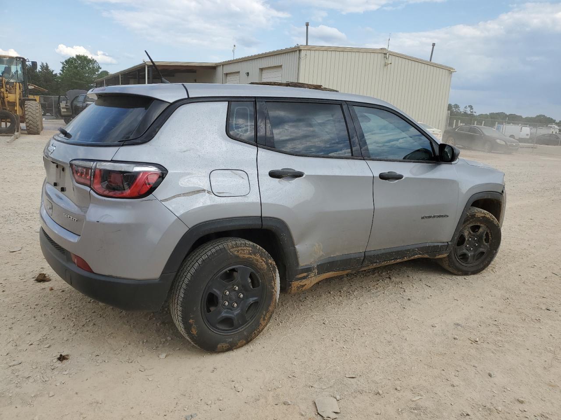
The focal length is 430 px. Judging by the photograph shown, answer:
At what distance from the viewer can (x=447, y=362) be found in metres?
2.95

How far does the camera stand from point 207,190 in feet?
8.85

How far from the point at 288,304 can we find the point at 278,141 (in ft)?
4.81

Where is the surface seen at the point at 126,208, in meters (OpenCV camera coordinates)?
(-0.89, -0.01, 2.50)

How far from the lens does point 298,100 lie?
3270 millimetres

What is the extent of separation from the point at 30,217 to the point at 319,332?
446cm

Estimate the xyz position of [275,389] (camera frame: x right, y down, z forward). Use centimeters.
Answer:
(-3, 109, 263)

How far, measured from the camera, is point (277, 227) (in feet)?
9.77

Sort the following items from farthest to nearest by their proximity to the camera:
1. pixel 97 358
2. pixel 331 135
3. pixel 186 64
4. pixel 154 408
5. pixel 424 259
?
pixel 186 64 → pixel 424 259 → pixel 331 135 → pixel 97 358 → pixel 154 408

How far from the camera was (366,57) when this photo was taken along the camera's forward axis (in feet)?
60.6

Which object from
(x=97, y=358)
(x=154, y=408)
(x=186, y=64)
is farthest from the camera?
(x=186, y=64)

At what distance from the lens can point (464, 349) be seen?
3.12m

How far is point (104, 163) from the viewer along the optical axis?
2.51 metres

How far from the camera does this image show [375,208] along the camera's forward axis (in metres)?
3.49

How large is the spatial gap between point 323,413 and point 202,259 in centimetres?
114

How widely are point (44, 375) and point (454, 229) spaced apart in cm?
354

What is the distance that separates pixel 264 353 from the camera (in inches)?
118

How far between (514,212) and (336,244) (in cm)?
552

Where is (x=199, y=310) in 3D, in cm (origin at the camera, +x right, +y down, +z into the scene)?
(-52, 64, 277)

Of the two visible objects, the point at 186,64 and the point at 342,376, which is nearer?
the point at 342,376

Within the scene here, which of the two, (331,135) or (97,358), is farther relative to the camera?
(331,135)

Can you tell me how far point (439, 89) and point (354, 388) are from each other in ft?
72.2
